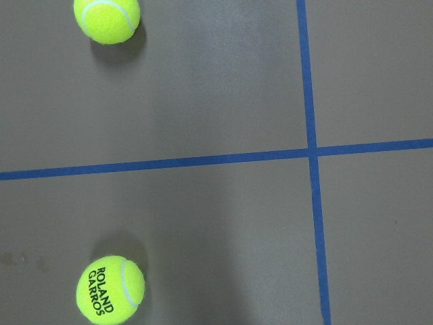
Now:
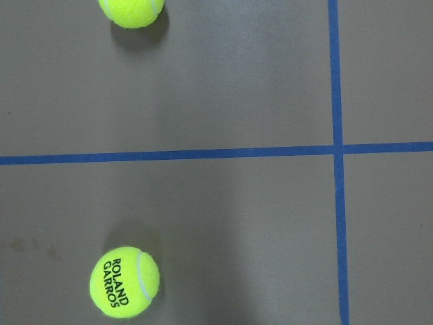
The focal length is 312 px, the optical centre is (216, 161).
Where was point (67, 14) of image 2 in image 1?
[47, 32]
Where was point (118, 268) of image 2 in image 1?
[103, 276]
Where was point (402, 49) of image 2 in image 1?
[370, 54]
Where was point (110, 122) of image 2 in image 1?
[93, 134]
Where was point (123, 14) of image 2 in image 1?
[100, 31]
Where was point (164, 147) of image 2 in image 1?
[146, 157]
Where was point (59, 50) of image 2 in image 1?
[40, 67]
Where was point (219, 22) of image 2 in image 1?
[194, 35]
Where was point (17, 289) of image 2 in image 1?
[8, 302]
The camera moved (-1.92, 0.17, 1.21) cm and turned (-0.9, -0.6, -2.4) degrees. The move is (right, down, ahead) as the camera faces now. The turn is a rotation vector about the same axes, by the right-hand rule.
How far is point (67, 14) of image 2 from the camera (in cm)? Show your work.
Match in image 1: (47, 32)
Lens distortion: small
Corrected for the turn = (47, 32) rotated by (0.9, 0.6, 2.4) degrees = (56, 20)
Shift in x = 56 − 67 = -11 px
Pixels from centre = 56 − 216 = -160 px
Depth = (focal length × move right − pixels from centre × move ahead) ÷ shift = (312 × (-1.92) − (-160) × 1.21) ÷ (-11) = (-599.04 − (-193.6)) ÷ (-11) = -405.44 ÷ (-11) = 36.9 cm
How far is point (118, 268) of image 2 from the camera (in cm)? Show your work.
Match in image 1: (103, 276)
Lens distortion: small
Corrected for the turn = (103, 276) rotated by (0.9, 0.6, 2.4) degrees = (103, 265)
Shift in x = 103 − 118 = -15 px
Pixels from centre = 103 − 216 = -113 px
Depth = (focal length × move right − pixels from centre × move ahead) ÷ shift = (312 × (-1.92) − (-113) × 1.21) ÷ (-15) = (-599.04 − (-136.73)) ÷ (-15) = -462.31 ÷ (-15) = 30.8 cm
